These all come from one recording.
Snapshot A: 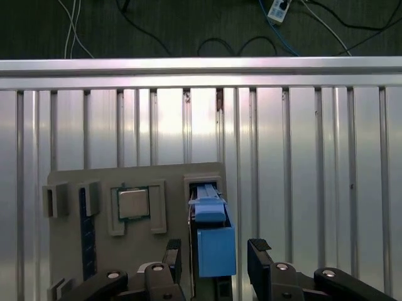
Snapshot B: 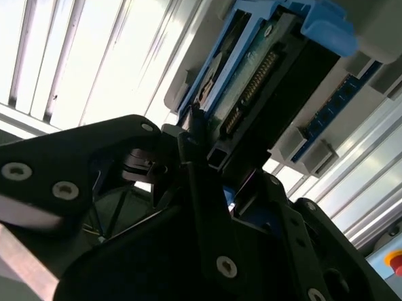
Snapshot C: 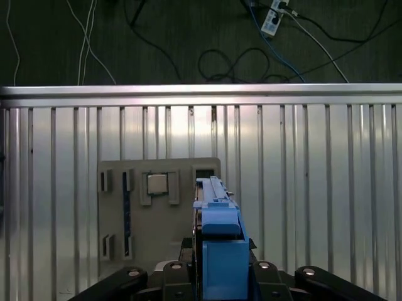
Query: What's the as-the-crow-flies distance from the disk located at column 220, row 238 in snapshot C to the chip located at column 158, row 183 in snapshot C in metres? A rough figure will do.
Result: 0.31 meters
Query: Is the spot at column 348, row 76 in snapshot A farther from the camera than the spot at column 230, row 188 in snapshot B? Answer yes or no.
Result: yes
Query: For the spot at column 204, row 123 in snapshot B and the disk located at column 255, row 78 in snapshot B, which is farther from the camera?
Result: the spot at column 204, row 123 in snapshot B
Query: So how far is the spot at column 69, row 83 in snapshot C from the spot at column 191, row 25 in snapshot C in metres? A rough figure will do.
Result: 0.70 meters
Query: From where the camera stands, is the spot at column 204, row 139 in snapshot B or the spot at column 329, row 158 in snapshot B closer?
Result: the spot at column 204, row 139 in snapshot B
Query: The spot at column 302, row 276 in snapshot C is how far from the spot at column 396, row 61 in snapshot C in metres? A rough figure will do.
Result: 1.66 meters
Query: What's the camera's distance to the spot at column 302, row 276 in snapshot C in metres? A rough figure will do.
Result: 0.11 meters
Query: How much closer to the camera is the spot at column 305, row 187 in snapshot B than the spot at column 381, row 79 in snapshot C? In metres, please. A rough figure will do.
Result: 0.94 meters
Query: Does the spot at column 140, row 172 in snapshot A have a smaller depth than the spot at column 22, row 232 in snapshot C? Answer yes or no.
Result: yes
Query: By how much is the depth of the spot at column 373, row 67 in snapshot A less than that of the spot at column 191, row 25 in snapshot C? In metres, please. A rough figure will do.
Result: 0.99 meters
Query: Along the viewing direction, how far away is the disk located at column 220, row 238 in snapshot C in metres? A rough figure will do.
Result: 0.12 meters
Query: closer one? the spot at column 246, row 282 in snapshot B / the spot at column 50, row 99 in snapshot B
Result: the spot at column 246, row 282 in snapshot B
